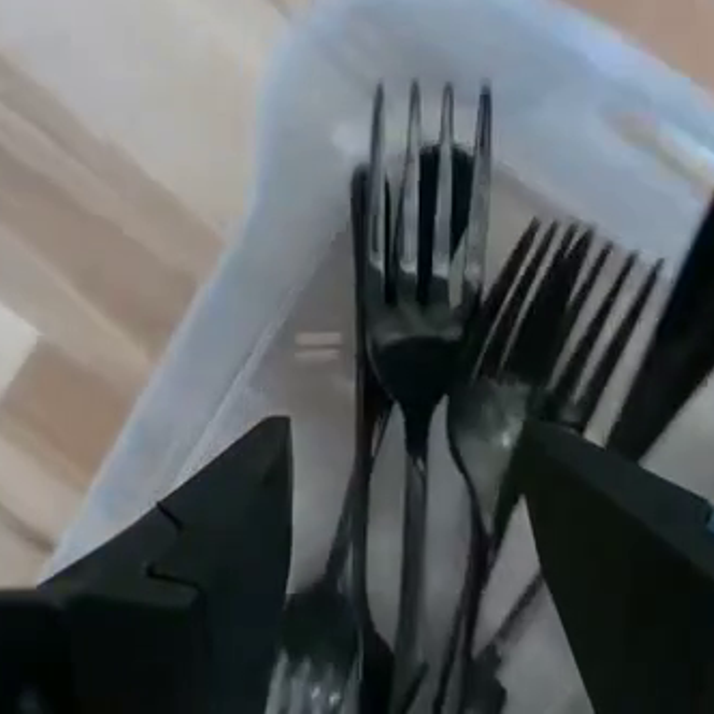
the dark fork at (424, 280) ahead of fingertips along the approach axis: 5.5 cm
